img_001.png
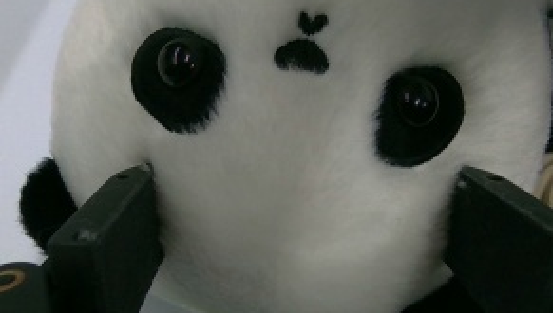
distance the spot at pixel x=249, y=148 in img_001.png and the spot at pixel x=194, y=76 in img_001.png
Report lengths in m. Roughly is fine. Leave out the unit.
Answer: 0.02
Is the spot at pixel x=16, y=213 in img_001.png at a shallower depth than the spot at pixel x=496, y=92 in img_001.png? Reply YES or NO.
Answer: NO
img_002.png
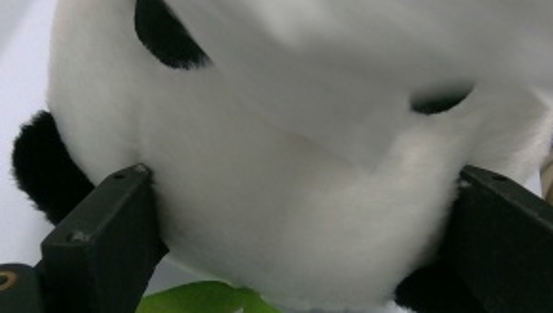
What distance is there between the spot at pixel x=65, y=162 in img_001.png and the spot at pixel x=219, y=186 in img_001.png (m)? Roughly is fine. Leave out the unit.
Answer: 0.04
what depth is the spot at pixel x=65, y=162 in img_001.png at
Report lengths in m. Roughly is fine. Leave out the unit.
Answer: 0.10
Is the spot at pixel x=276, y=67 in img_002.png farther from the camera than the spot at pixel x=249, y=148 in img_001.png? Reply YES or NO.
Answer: NO
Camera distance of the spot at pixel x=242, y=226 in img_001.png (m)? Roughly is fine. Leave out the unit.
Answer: 0.09
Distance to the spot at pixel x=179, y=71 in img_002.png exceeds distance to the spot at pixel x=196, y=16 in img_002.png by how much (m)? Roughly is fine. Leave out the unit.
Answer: 0.02
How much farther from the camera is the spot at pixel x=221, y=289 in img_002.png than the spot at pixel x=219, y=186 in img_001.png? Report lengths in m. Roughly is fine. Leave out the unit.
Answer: 0.03
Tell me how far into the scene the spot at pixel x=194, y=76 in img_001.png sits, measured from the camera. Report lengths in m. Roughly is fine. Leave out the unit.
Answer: 0.09
